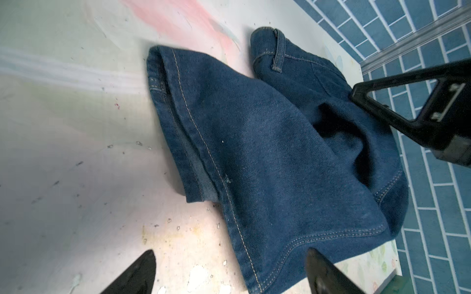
Question: Suppose you drive the end effector forward by 0.04 metres. Would you still come up short of the skirt near x=254, y=152?
Answer: yes

Question: does the tool need to go right to center on the skirt near x=254, y=152
Answer: yes

Question: In the wrist cam view, is the skirt near x=254, y=152 up or down from where the gripper points, and by how much? Give it in m.
Answer: 0.020 up

